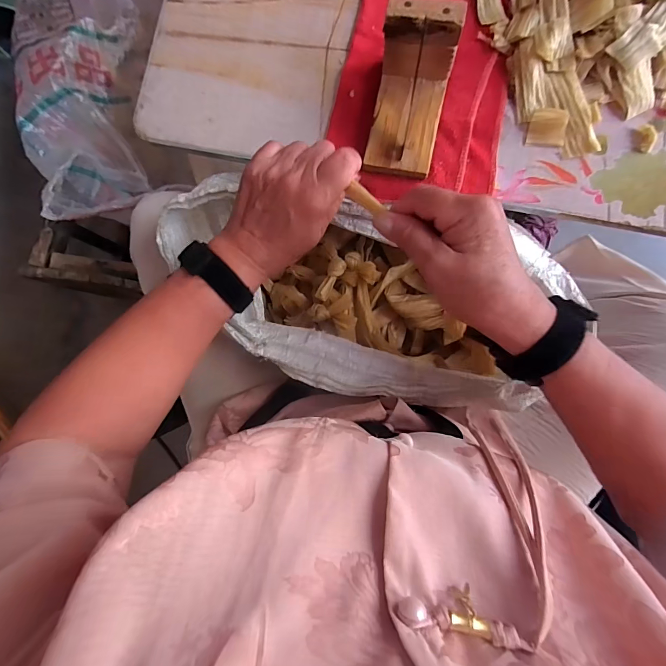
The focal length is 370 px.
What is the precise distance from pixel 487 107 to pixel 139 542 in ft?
1.355

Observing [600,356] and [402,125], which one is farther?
[402,125]

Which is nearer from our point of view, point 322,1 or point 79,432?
point 79,432

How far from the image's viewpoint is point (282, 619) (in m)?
0.159

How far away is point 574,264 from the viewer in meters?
0.551

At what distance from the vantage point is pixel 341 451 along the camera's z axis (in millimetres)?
223

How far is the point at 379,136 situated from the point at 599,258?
1.300 feet

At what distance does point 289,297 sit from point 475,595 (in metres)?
0.322

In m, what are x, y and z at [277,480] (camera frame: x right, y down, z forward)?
(-0.030, 0.079, 0.207)

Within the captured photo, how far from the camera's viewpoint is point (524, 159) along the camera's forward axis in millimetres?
338

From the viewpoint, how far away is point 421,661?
0.147m

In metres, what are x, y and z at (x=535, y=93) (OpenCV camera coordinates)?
(0.184, -0.218, 0.327)

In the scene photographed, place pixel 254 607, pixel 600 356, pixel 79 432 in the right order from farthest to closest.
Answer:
pixel 79 432 > pixel 600 356 > pixel 254 607

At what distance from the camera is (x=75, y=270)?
64.6 centimetres

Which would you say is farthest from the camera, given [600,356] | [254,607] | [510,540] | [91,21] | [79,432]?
[91,21]

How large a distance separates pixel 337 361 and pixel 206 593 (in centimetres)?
22.7

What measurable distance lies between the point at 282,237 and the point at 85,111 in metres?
0.415

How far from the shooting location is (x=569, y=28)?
1.017 ft

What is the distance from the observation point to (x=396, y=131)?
1.096 feet

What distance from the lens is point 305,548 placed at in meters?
0.183

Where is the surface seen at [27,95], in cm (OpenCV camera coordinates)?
(-39.8, -31.1, 47.5)

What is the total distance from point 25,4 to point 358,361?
64.9 cm

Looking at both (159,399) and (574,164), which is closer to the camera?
(159,399)
